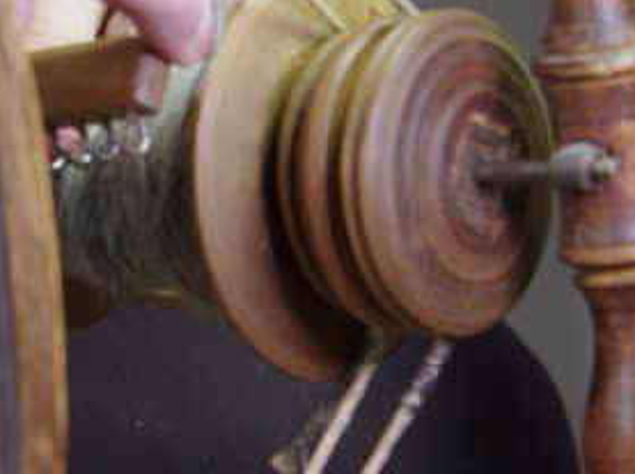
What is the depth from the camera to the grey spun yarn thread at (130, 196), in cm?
78.9
